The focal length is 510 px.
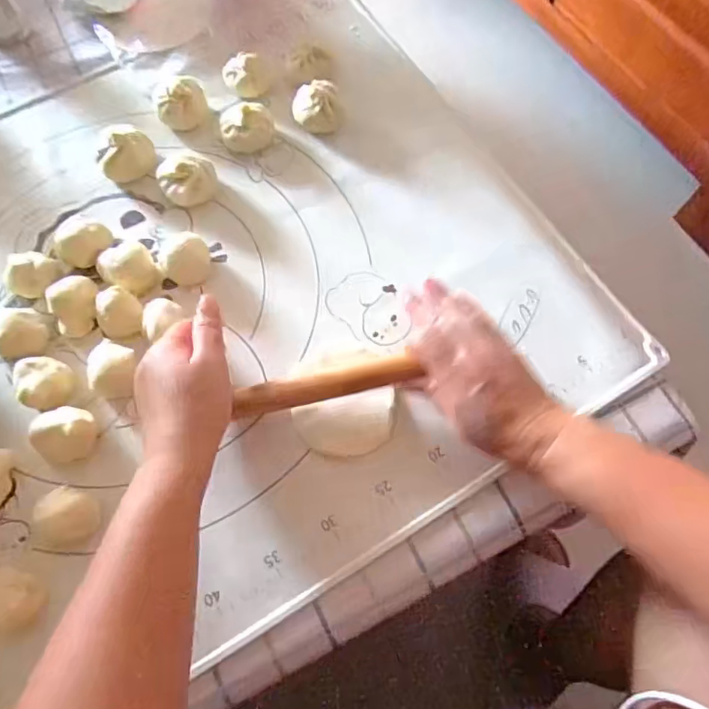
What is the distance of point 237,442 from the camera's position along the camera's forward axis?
0.417 meters

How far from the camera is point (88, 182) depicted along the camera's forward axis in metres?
0.517

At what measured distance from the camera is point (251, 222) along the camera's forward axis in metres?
0.497

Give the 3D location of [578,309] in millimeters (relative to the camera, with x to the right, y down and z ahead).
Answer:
(200, -40, 464)

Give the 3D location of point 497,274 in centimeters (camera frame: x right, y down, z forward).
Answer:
(13.2, -7.4, 48.2)

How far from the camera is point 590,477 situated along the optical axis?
328 mm

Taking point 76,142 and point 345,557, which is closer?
point 345,557

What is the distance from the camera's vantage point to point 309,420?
420 mm

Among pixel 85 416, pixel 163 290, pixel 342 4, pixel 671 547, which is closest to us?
pixel 671 547

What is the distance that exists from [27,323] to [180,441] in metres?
0.231

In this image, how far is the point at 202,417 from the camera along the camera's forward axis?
1.066ft

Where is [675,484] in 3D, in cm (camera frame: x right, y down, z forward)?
(18.8, 7.6, 30.5)

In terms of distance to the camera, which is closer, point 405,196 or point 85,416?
point 85,416

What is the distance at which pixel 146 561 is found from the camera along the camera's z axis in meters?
0.277

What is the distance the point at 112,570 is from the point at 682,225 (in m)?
1.176

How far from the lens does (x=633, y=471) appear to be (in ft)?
1.044

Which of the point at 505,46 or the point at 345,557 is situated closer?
the point at 345,557

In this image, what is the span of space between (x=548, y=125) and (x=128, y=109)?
102.5 cm

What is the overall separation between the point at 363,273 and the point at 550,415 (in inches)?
8.36

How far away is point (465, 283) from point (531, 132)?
3.272 ft

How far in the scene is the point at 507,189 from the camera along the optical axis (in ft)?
1.698

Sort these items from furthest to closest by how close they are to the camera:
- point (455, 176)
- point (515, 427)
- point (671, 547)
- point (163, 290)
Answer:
1. point (455, 176)
2. point (163, 290)
3. point (515, 427)
4. point (671, 547)

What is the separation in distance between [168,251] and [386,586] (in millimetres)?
335
